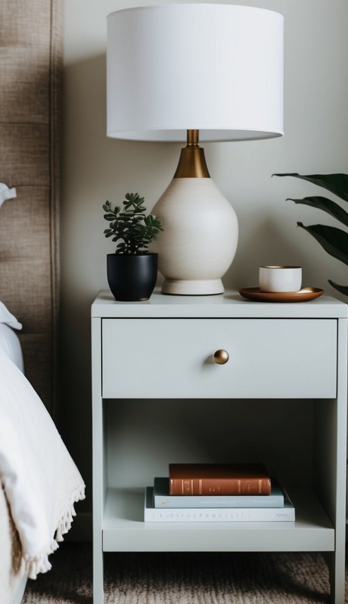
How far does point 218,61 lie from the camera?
1.58 m

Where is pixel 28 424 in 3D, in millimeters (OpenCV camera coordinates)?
(-248, 209, 1355)

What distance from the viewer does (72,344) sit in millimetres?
2033

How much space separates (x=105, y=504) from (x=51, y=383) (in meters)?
0.32

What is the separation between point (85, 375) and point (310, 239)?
68cm

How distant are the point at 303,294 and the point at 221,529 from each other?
20.4 inches

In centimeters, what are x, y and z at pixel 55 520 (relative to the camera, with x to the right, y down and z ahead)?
(-20, 37, 135)

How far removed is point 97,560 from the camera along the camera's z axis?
1.66 metres

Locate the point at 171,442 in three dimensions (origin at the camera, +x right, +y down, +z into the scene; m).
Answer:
(-0.01, 0.36, 2.03)

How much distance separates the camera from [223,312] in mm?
1611

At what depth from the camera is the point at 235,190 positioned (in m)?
1.99

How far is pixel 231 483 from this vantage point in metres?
1.70

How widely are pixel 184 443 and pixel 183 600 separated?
1.41ft

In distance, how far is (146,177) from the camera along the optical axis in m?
1.99

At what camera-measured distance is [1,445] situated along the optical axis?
1.16 metres

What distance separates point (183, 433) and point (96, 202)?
0.63 metres

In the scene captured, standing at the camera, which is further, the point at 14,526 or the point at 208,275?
the point at 208,275

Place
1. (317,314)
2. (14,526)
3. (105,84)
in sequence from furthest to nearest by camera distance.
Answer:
1. (105,84)
2. (317,314)
3. (14,526)

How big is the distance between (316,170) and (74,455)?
96cm

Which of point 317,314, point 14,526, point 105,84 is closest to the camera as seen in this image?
point 14,526

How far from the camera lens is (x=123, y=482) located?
6.66ft

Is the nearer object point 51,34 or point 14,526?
point 14,526
